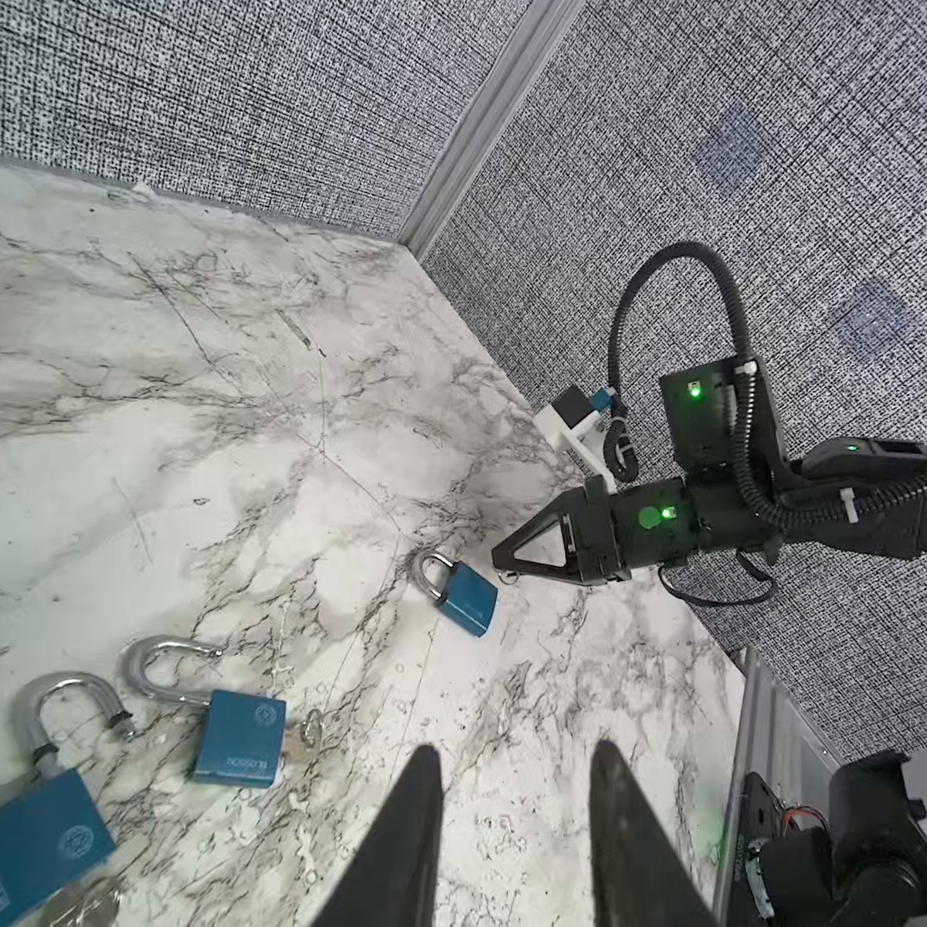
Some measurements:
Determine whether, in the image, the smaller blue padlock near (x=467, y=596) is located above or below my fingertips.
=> above
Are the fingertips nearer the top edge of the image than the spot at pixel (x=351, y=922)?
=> yes
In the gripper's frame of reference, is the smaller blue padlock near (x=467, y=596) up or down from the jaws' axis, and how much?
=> 16.1 cm down
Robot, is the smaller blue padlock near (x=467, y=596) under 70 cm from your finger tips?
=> yes
